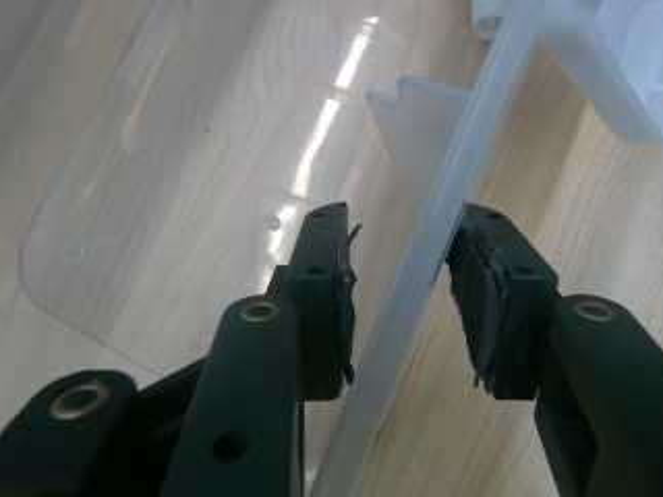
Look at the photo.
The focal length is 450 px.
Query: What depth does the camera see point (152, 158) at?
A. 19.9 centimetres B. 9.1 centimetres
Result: A
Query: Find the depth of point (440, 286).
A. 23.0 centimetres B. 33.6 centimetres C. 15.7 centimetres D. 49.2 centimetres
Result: C
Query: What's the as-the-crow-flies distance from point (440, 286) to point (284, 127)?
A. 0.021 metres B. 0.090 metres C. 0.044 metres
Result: B
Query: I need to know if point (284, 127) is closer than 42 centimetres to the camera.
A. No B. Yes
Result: B
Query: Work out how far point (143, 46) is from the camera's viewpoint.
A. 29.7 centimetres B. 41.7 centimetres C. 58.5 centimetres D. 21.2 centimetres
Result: D
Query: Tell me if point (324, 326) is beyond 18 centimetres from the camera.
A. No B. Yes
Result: A
